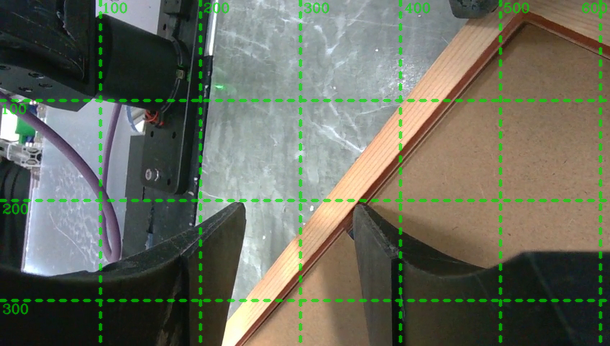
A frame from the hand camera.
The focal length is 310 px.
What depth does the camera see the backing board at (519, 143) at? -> 116 millimeters
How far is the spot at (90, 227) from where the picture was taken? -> 389 millimeters
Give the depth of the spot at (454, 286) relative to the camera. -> 45 millimeters
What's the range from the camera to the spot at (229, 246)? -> 122 millimeters
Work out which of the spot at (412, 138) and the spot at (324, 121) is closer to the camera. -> the spot at (412, 138)
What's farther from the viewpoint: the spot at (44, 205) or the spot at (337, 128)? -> the spot at (44, 205)
